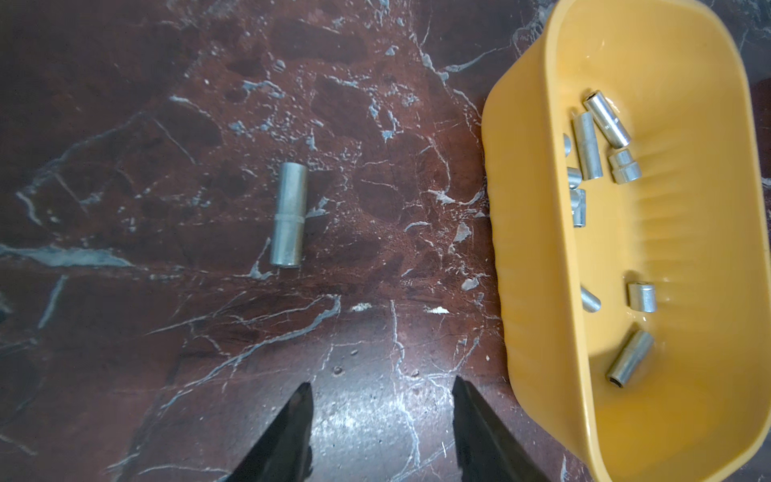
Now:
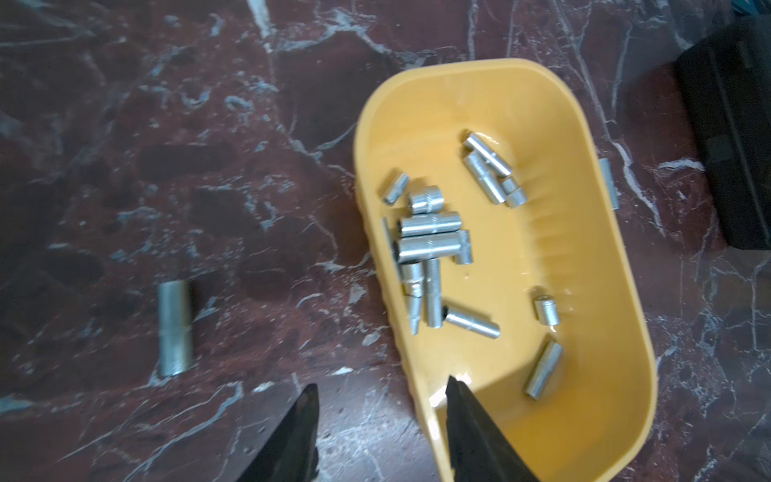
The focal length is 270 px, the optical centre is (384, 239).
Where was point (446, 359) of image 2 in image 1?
hidden
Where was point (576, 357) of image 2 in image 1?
[664, 350]
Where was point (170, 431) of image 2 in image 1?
[264, 330]
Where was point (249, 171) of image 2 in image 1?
[377, 74]
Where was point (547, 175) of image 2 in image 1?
[674, 150]
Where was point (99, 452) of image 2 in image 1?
[191, 334]
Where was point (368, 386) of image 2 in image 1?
[461, 333]
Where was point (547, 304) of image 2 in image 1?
[645, 289]
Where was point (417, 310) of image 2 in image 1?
hidden
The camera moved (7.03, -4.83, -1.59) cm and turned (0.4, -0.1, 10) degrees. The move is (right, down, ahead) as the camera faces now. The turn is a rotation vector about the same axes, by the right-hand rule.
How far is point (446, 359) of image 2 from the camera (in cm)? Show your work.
Same point in image 1: hidden, so can't triangulate
Depth: about 20.5 cm
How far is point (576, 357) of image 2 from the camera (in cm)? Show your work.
Same point in image 1: (664, 350)
Lens distortion: small
Corrected for the turn = (664, 350) rotated by (-0.4, 0.1, -10) degrees = (681, 302)
Parallax in x = 681 - 576 = 105 px
Pixels from centre = 681 - 384 = 297 px
Depth = (focal length * move right - pixels from centre * move ahead) / parallax = (270 * 7.03 - 297 * (-1.59)) / 105 = (1898.1 - (-472.23)) / 105 = 2370.33 / 105 = 22.6 cm
